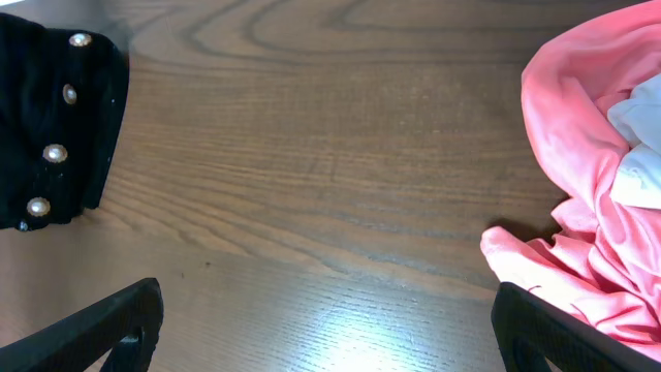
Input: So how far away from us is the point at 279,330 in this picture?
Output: 31.9 centimeters from the camera.
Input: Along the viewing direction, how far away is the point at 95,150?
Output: Estimated at 44.1 centimeters.
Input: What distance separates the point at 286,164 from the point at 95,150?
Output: My estimate is 28.8 centimeters.
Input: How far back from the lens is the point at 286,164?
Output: Depth: 33.6 centimeters.
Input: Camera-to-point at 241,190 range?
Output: The camera is 35.4 centimeters from the point at 241,190.
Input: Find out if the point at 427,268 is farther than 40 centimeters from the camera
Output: nope
